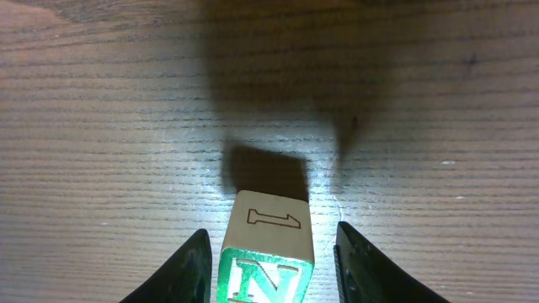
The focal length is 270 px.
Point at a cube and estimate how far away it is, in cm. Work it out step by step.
Location: (266, 264)
Edge pixels: (223, 245), (313, 253)
Span in the image = sqrt((313 - 223)^2 + (253 - 245)^2) = 90 px
Actual span: about 2.9 cm
Distance from the camera = focal length * actual span / span in the image = 270 * 2.9 / 90 = 8.7 cm
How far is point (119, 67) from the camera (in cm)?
9.2
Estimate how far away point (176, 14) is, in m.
0.08
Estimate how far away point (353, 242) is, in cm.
7.7
